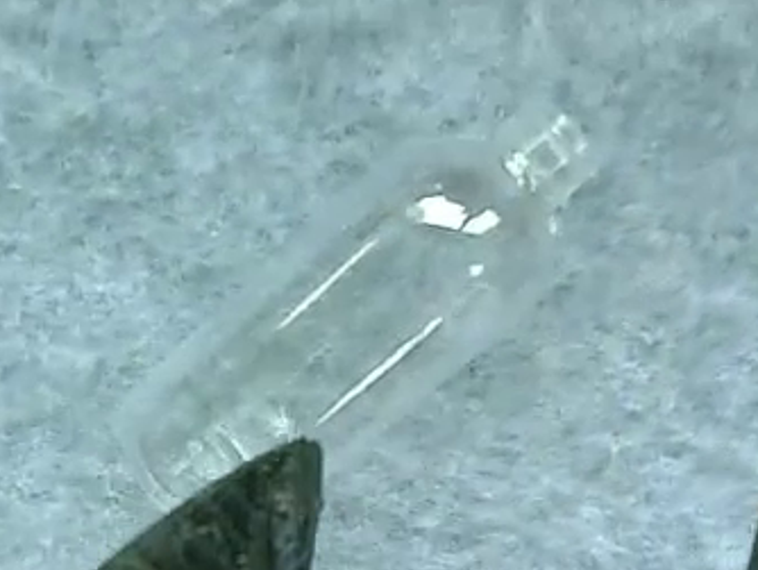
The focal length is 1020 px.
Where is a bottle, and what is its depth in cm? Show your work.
Location: (420, 269)
Edge pixels: (156, 504), (579, 129)
Apparent span = sqrt((579 - 156)^2 + (504 - 129)^2) = 565 px
Physical span ≈ 13.2 cm
Depth = focal length * physical span / apparent span = 1020 * 13.2 / 565 = 23.8 cm
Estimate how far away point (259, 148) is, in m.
0.220
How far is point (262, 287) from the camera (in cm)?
22.8
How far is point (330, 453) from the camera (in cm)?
23.7
